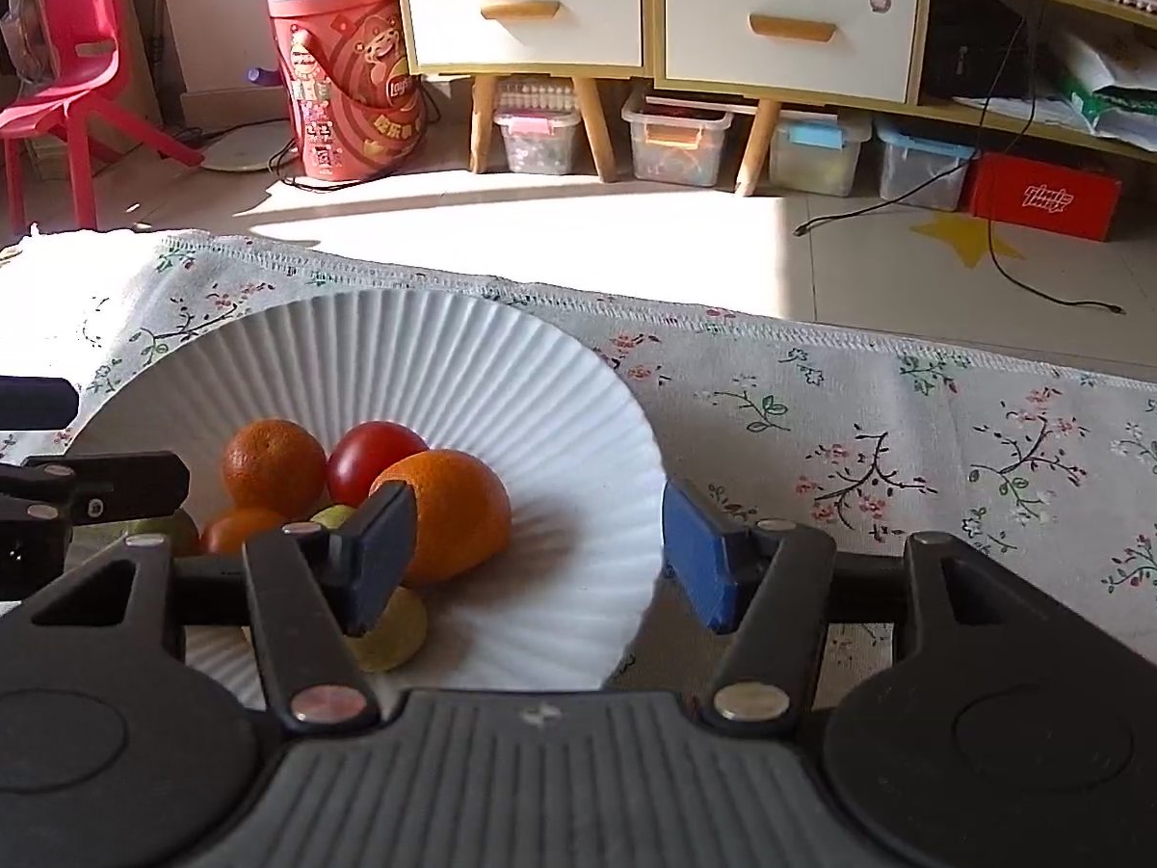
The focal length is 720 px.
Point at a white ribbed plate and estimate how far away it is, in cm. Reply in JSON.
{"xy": [477, 375], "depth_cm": 26.5}
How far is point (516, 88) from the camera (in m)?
1.13
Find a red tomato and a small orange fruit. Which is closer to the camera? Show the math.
Red tomato: pixel (370, 445), depth ≈ 22.7 cm
Small orange fruit: pixel (460, 501), depth ≈ 19.6 cm
Compare the depths: 19.6 < 22.7
Answer: small orange fruit
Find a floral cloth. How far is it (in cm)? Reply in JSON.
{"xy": [1114, 492], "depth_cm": 22.6}
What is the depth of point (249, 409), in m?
0.26
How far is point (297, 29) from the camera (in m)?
1.09
